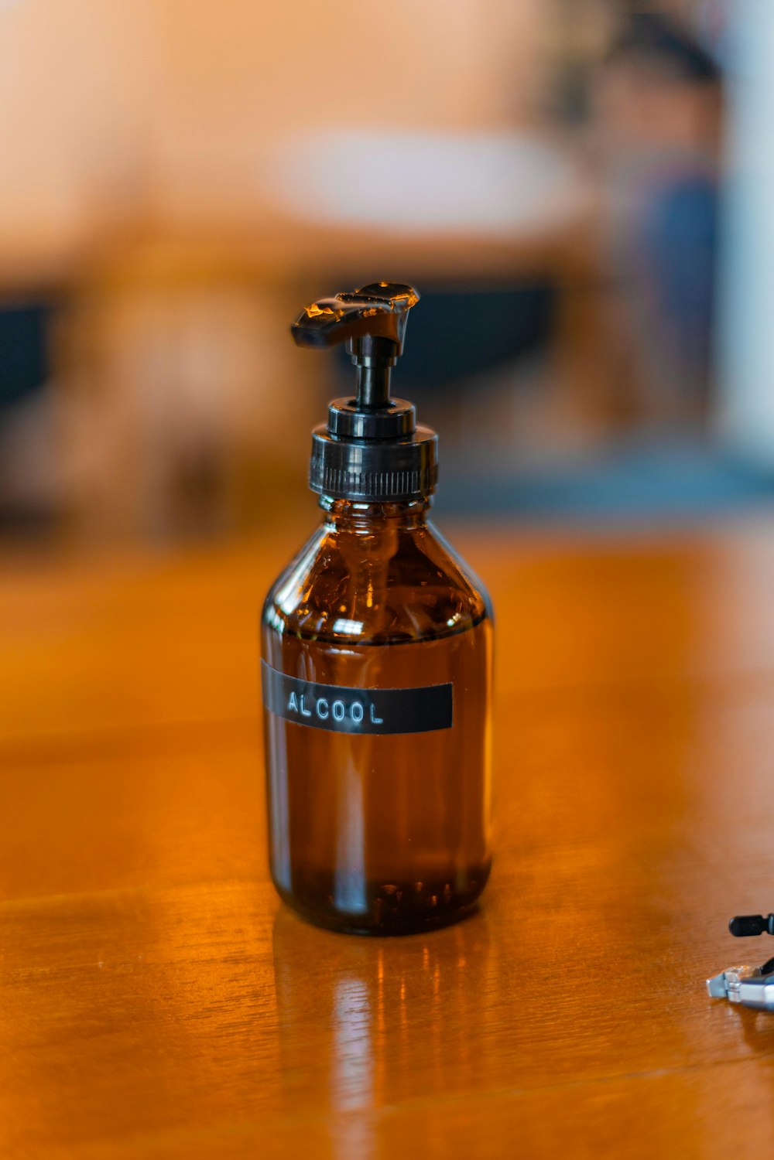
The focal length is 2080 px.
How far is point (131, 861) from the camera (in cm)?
60.9
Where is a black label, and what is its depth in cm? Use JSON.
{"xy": [357, 705], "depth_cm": 54.0}
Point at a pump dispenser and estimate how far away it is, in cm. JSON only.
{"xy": [378, 663], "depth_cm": 54.5}
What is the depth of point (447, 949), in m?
0.556
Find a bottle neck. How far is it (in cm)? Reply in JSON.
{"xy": [374, 514], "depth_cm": 54.8}
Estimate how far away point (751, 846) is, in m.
0.614
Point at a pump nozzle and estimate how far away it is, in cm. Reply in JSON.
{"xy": [369, 419], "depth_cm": 52.9}
